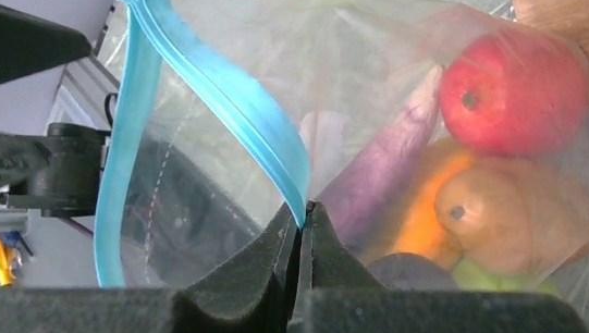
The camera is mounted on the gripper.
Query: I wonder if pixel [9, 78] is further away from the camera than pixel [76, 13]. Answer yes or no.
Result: No
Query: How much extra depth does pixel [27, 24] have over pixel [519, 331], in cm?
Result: 22 cm
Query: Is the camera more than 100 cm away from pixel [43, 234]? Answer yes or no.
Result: No
